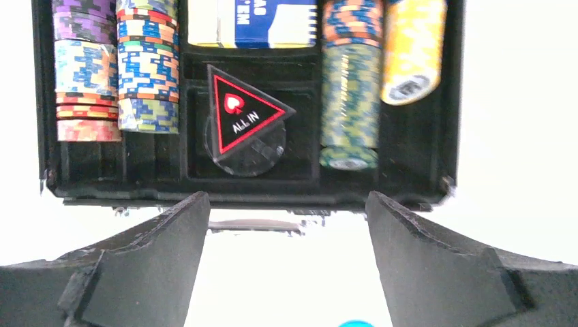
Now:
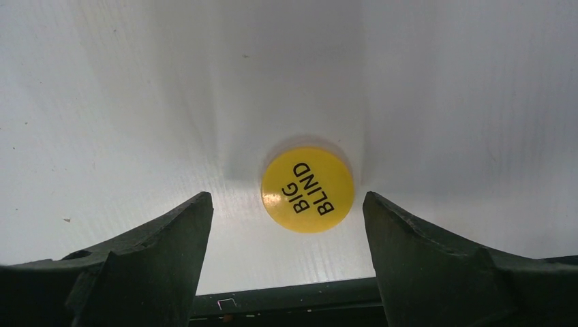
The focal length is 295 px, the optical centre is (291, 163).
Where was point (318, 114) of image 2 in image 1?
out of view
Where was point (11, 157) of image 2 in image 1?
out of view
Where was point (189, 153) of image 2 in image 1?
out of view
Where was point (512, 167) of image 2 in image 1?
out of view
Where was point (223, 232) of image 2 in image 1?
out of view
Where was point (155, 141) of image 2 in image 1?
out of view
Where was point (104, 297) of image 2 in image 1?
on the gripper
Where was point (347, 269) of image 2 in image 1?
out of view
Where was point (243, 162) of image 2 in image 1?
out of view
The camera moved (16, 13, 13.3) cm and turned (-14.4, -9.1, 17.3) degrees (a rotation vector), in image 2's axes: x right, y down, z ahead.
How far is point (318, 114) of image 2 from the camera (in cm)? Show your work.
In image 1: out of view, so can't triangulate
Depth by eye ≈ 14.7 cm
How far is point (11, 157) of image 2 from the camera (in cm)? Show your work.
In image 1: out of view, so can't triangulate
Depth by eye ≈ 17.3 cm
